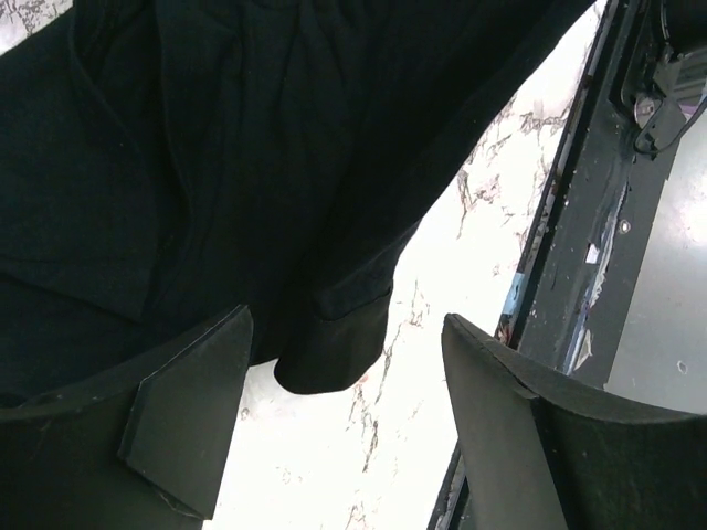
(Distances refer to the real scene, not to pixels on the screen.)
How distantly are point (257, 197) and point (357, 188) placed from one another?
0.05 metres

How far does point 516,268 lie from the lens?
0.30m

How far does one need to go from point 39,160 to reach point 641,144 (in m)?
0.42

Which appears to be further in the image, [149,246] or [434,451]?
[434,451]

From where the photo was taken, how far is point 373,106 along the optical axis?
21.8 centimetres

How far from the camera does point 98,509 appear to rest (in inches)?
2.68

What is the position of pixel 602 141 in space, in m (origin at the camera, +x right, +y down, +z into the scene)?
(0.199, -0.104, 0.347)

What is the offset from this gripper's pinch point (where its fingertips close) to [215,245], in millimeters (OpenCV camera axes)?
(-54, -29, 36)

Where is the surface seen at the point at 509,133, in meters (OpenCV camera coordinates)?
(0.103, -0.092, 0.289)

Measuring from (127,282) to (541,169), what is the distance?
0.903ft

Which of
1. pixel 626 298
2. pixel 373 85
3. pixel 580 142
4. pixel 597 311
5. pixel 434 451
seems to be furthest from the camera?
pixel 626 298

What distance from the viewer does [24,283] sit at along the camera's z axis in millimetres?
149

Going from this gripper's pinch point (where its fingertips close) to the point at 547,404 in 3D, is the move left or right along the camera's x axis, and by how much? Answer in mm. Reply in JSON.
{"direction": "right", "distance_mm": 38}

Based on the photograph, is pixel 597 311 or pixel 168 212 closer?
pixel 168 212

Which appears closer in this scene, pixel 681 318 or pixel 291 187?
pixel 291 187

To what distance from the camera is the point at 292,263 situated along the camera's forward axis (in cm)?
20.4

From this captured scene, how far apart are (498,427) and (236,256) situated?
137mm

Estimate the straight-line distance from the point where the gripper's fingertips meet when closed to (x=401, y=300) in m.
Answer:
0.11

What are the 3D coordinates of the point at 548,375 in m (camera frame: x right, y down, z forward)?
(0.039, 0.022, 0.088)

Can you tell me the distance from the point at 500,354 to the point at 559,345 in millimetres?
271

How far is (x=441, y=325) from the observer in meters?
0.27

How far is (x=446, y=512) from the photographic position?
289 mm

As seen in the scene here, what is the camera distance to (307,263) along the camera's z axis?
0.21 metres

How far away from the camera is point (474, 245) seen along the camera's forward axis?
280 mm

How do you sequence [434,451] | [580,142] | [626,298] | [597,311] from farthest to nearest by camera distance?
[626,298] > [597,311] > [580,142] > [434,451]

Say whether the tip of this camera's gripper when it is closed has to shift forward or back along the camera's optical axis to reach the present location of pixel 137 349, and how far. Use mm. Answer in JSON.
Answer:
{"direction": "forward", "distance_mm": 20}

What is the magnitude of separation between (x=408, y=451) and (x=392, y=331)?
0.255 ft
